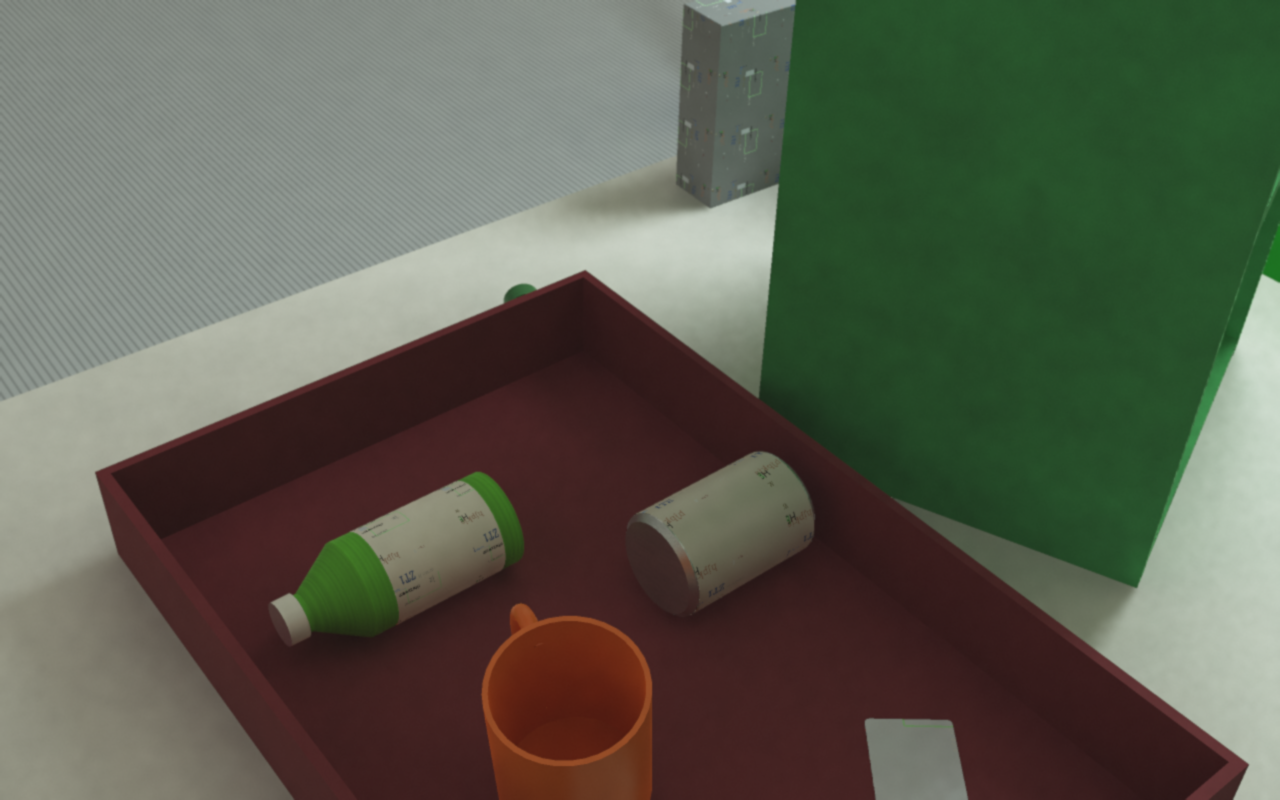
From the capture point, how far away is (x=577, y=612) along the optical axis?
0.96m

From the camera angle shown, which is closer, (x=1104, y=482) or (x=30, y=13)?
(x=1104, y=482)

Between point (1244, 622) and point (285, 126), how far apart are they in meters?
2.67

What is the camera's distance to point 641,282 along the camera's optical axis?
126.9 centimetres

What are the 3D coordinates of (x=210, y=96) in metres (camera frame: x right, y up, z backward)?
(-0.988, 0.698, -3.342)

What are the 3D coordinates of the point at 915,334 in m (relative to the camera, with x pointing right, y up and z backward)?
(0.184, 0.044, -0.969)

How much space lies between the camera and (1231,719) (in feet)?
2.97

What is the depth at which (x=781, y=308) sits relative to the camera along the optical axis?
101.4 centimetres

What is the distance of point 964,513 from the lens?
40.63 inches

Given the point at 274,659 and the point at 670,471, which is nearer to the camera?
the point at 274,659

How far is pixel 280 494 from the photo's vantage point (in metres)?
1.04

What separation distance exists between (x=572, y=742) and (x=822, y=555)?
256mm

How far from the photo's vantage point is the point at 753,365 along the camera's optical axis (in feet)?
3.87

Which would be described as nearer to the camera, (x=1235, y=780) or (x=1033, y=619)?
(x=1235, y=780)

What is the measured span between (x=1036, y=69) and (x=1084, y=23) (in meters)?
0.04

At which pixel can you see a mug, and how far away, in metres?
(568, 711), 0.836 metres

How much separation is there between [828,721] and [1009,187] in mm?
343

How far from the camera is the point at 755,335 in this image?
1.21 meters
